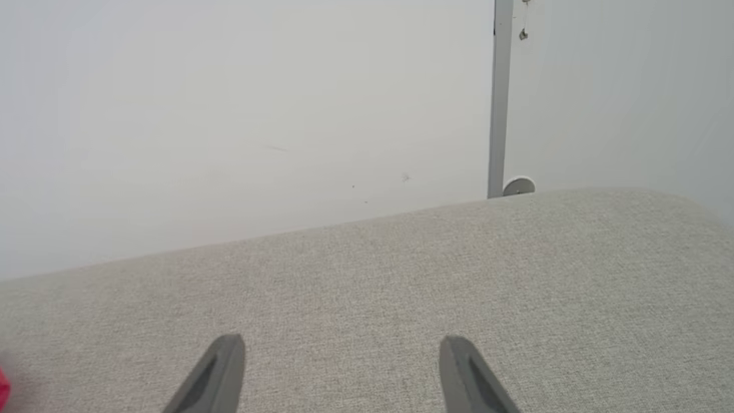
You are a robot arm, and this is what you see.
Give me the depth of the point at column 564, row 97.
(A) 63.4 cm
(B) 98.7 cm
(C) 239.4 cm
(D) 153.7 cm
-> (A) 63.4 cm
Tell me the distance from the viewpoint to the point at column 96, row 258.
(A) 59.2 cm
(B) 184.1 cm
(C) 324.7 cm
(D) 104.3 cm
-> (A) 59.2 cm
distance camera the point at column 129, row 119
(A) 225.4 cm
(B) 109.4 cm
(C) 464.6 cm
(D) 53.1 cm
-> (D) 53.1 cm
